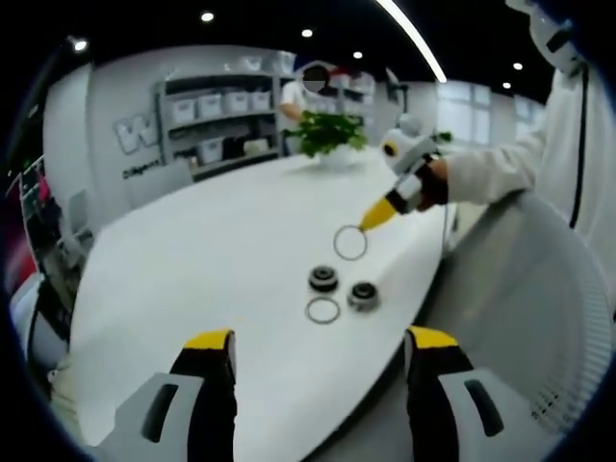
What's the depth to the spot at 335,283?
11.2 inches
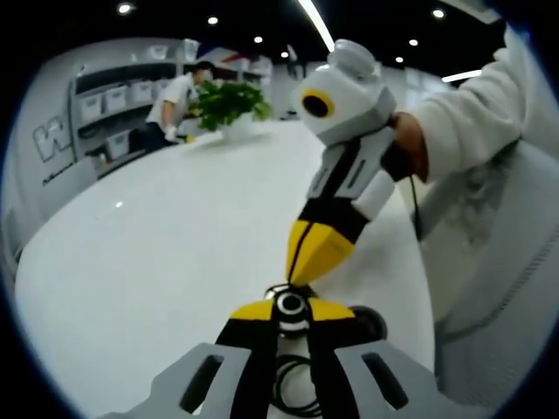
What's the depth to the spot at 230,305?
5.5 inches
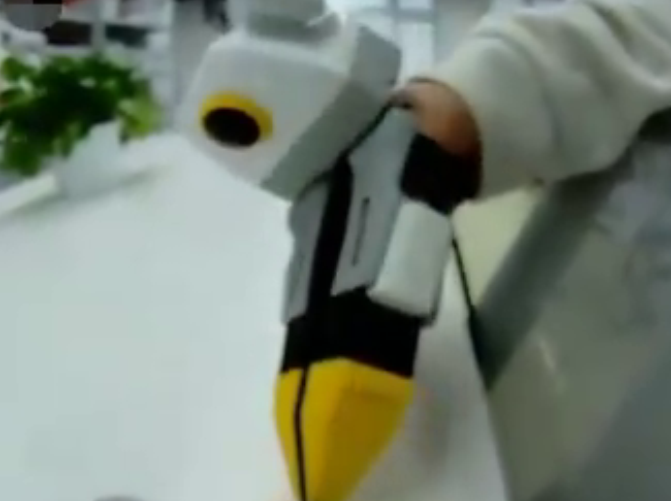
What's the depth to the spot at 564,341?
8.4 inches
